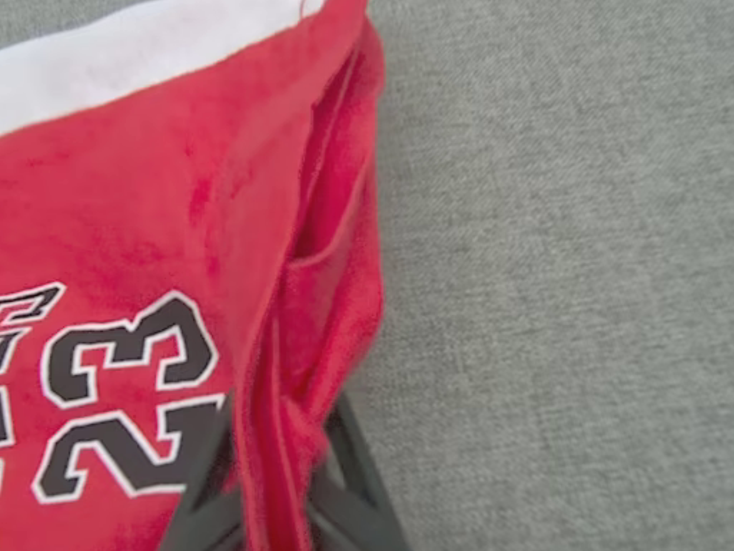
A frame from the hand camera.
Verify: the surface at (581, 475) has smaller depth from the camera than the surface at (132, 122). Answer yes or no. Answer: Yes.
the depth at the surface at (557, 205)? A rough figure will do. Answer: The surface at (557, 205) is at a depth of 134 mm.
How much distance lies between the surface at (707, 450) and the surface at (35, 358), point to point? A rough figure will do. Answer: A string stretched from the surface at (707, 450) to the surface at (35, 358) would measure 101 mm.
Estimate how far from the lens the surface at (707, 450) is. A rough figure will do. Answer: The distance between the lens and the surface at (707, 450) is 108 mm.
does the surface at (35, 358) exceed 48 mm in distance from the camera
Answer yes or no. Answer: Yes.
